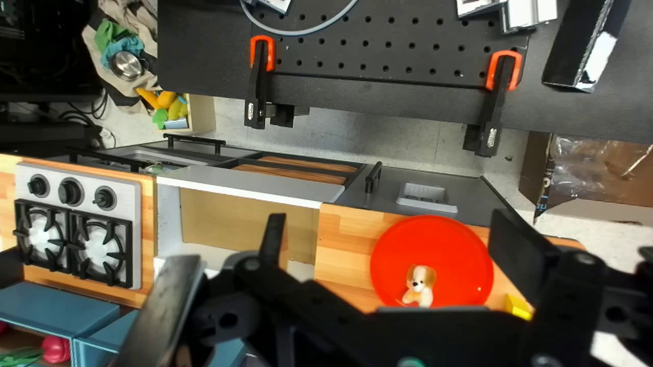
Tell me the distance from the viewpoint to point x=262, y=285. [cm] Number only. 10.5
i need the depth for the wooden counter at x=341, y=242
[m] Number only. 0.630
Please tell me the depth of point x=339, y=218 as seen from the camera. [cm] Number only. 62.3
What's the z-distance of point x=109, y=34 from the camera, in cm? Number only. 134.7
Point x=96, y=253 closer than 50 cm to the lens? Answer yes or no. no
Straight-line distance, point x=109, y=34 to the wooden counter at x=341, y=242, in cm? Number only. 125.4
